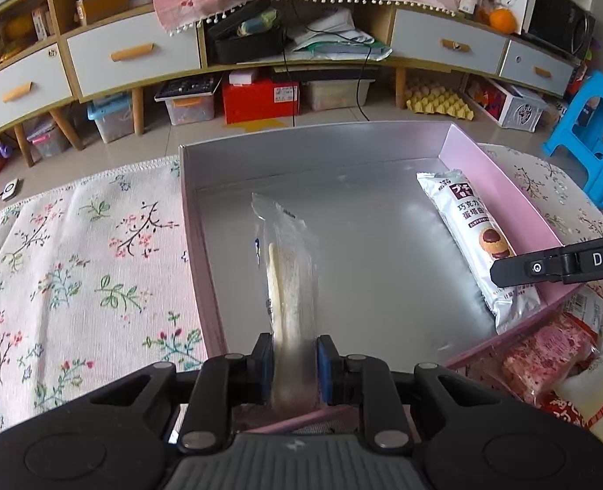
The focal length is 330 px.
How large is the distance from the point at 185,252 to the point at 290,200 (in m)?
0.09

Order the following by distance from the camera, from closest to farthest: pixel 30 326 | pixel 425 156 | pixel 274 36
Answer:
pixel 30 326
pixel 425 156
pixel 274 36

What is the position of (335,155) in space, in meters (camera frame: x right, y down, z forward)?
(0.029, -0.076, 0.272)

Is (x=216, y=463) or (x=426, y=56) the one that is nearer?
(x=216, y=463)

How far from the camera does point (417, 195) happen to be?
266 millimetres

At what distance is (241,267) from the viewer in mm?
206

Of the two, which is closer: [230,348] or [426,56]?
[230,348]

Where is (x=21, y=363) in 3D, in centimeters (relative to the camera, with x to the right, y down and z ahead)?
(-18.9, 7.5, 14.8)

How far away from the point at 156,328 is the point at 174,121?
905 millimetres

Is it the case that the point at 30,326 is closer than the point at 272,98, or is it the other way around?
the point at 30,326

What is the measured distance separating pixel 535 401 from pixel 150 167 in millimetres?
343

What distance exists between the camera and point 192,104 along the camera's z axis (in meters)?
0.87

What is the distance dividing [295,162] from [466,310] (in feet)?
0.56

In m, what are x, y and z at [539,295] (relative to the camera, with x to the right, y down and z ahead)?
(0.168, 0.032, 0.183)

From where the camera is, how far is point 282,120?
93.2 cm

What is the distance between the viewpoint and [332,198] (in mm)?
255

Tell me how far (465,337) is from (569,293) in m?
0.08

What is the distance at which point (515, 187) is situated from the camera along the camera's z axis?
0.22 metres

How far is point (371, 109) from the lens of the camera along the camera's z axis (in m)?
1.01

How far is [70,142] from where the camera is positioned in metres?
0.83

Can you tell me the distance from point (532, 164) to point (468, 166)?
16.1 centimetres

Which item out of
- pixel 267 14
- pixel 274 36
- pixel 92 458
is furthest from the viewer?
pixel 274 36

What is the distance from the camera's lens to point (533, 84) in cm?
95.8
